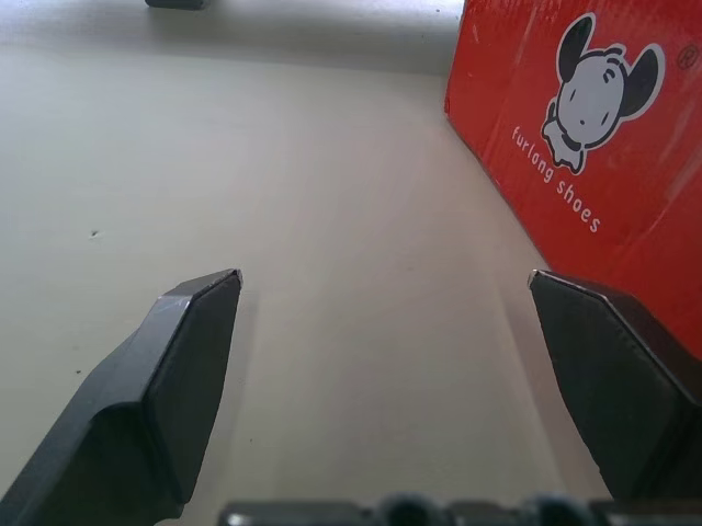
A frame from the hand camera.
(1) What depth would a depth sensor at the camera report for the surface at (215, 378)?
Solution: 8.3 centimetres.
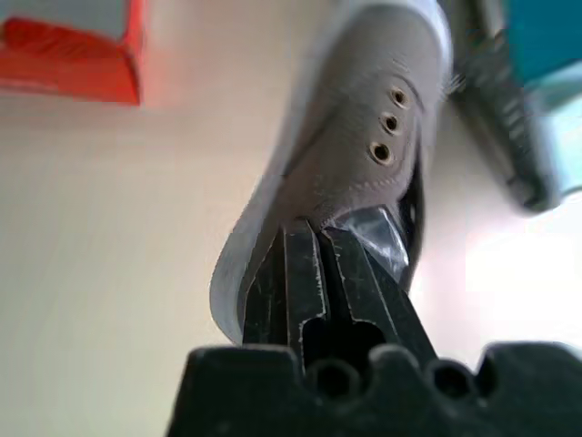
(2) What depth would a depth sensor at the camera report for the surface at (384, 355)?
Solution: 5.9 centimetres.
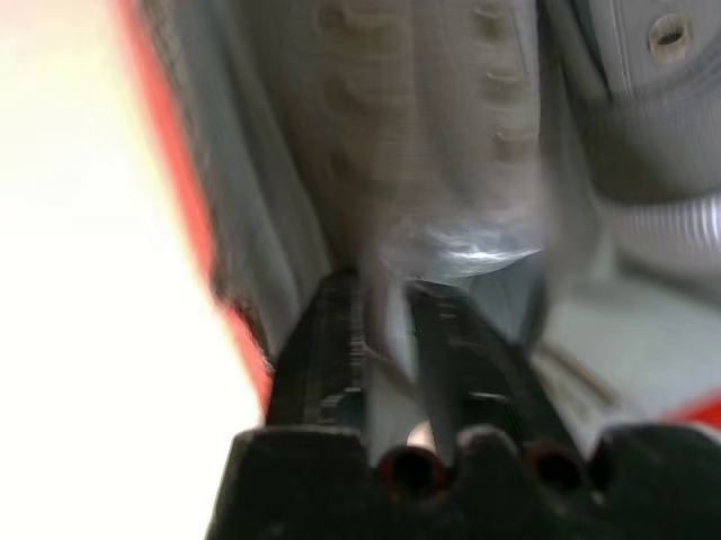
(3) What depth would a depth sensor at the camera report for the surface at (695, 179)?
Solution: 11.1 centimetres.
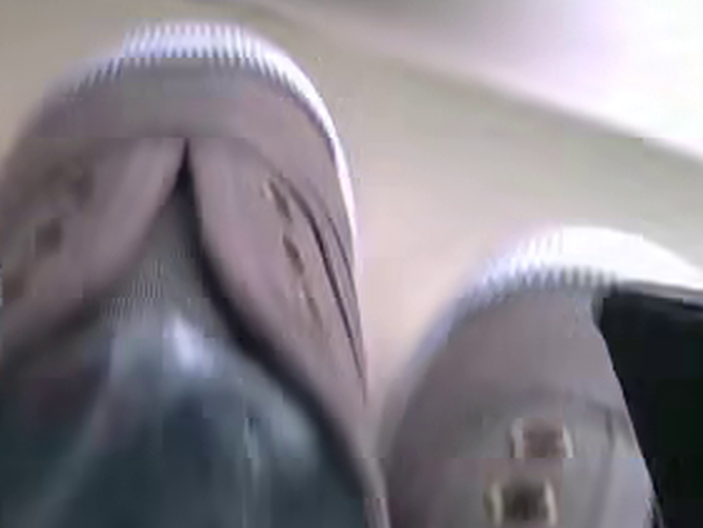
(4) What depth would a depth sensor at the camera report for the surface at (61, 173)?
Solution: 15.3 centimetres.
